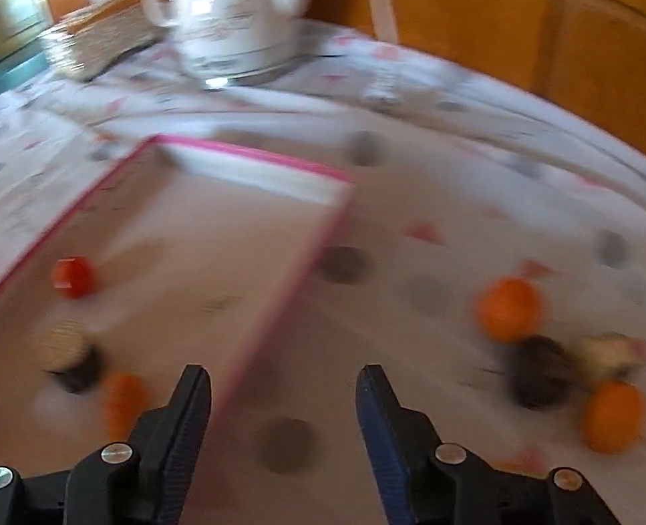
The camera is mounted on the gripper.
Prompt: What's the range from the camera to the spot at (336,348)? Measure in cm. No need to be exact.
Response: 23cm

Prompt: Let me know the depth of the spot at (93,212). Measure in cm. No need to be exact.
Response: 29cm

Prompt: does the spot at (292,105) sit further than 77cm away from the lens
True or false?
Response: false

